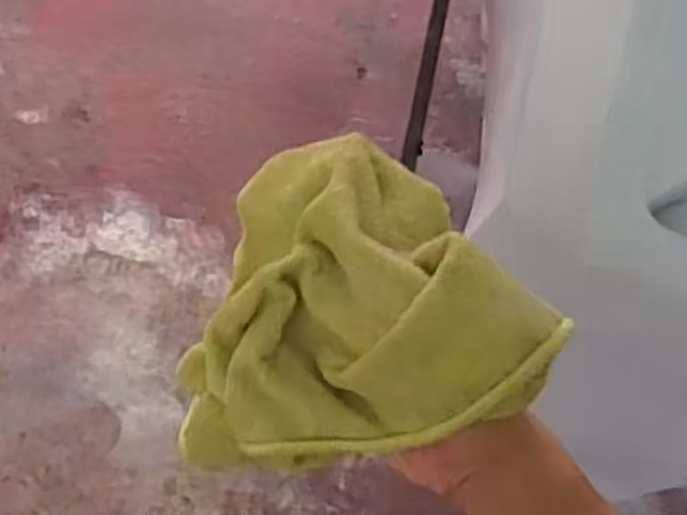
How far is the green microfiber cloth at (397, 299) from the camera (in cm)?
43.3
